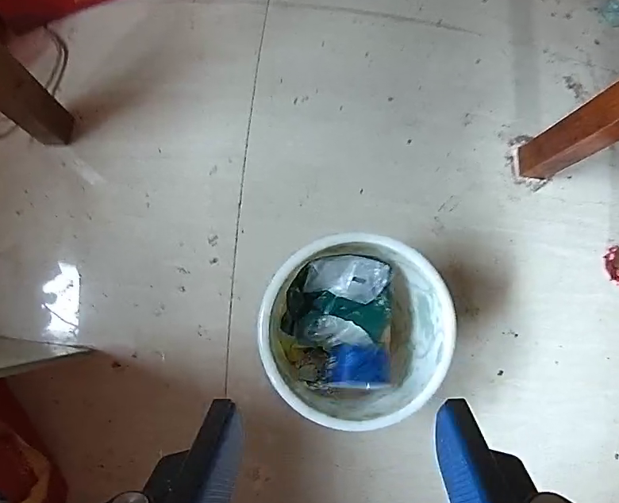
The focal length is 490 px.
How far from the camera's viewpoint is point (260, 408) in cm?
60.5

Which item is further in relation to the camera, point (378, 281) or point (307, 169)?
point (307, 169)

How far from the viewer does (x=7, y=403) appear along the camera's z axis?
53.6 centimetres

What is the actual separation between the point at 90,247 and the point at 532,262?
2.040 ft

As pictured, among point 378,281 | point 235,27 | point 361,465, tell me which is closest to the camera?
point 378,281

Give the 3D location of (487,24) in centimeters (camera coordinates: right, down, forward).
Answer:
(28.6, -38.2, 70.8)

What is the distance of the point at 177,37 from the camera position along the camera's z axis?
2.195 ft

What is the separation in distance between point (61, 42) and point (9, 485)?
63.6 cm

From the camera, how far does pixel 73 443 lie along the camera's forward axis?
0.579 metres

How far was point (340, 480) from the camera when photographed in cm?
59.7

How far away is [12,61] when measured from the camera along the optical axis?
17.74 inches

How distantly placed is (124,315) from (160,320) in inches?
1.99

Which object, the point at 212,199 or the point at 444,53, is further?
the point at 444,53

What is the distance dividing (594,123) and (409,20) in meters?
0.354

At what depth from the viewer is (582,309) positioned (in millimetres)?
651

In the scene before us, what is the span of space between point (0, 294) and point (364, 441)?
1.817 ft

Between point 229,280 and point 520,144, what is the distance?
468 millimetres

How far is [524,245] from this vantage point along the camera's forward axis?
0.658 metres

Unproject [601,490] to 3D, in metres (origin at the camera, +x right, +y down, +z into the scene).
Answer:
(0.469, 0.380, 0.615)

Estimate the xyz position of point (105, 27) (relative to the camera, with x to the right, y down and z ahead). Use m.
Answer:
(-0.323, -0.357, 0.665)

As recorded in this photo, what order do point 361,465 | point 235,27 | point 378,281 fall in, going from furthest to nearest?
point 235,27
point 361,465
point 378,281

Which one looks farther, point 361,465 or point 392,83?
point 392,83

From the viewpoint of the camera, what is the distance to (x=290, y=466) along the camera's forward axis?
0.596 meters
